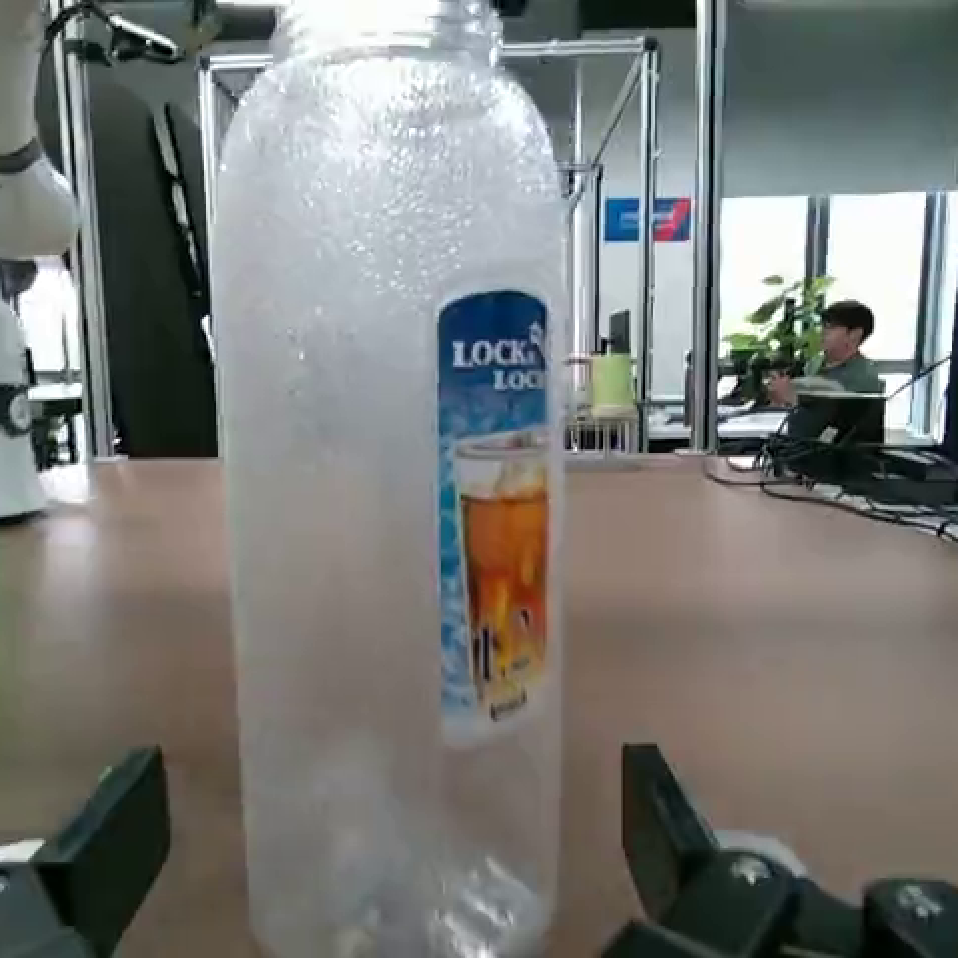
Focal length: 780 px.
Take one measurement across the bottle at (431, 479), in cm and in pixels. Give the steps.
Real size ≈ 8.3 cm
Edges: (226, 479), (563, 479)
Apparent size = 563 − 226 = 337 px
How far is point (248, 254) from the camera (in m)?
0.169
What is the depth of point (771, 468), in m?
1.149
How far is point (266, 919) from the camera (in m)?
0.196
